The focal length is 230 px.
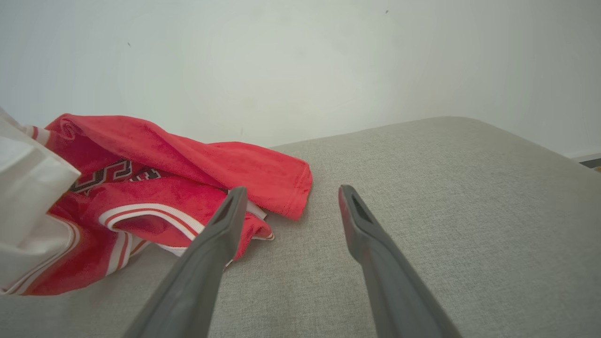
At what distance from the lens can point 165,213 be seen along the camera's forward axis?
0.203 meters

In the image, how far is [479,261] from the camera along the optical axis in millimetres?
175

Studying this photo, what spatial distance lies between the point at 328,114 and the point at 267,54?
199mm

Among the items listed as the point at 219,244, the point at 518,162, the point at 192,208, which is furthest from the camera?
the point at 518,162

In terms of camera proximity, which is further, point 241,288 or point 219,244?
point 241,288

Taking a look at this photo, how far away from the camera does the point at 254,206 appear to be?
23.0 centimetres

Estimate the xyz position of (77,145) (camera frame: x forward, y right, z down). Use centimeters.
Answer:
(19.7, -20.2, -3.7)

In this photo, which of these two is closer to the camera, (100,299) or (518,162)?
(100,299)

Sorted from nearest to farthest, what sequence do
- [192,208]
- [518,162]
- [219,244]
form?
[219,244] < [192,208] < [518,162]

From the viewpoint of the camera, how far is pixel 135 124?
0.212m

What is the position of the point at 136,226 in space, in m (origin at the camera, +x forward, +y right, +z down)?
(0.208, -0.153, 0.037)

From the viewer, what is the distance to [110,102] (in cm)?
54.6

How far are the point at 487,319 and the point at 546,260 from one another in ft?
0.247

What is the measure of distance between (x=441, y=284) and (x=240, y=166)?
21.1 cm

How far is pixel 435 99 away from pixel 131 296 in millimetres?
699

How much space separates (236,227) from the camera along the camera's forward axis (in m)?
0.091

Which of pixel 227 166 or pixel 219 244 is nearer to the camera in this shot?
pixel 219 244

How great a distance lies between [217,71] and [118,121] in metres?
0.381

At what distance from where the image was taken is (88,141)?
0.201m

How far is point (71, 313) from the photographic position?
194 mm

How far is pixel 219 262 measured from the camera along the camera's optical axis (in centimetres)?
7.8

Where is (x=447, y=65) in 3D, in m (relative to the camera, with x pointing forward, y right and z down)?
(0.538, 0.349, -0.292)

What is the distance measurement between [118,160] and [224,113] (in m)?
0.391
